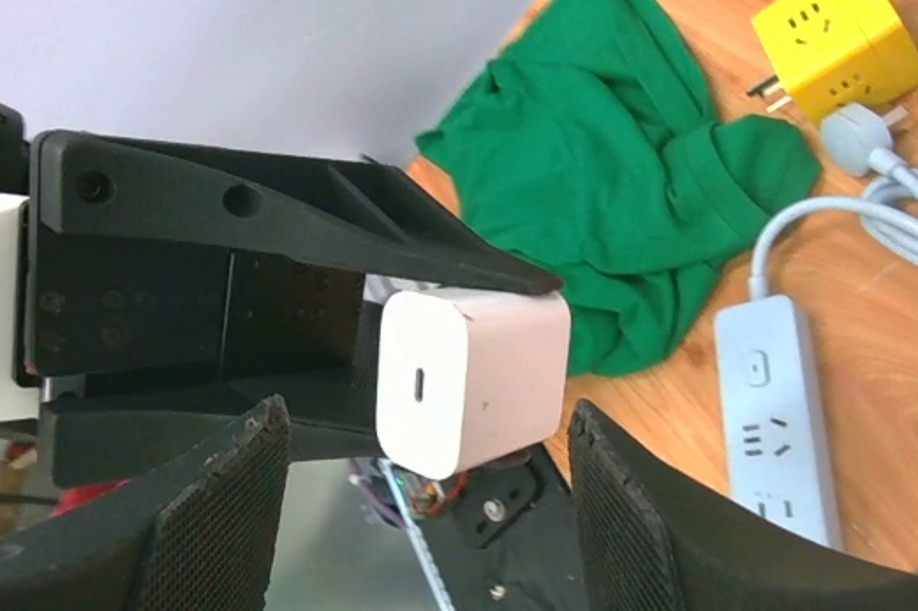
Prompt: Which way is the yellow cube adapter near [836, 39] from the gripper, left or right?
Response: right

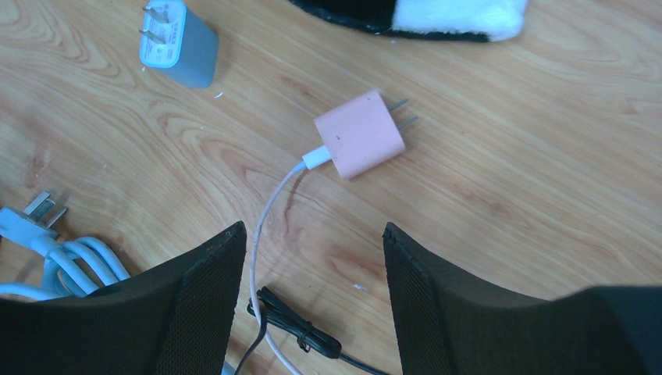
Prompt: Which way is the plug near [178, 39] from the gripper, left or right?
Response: left

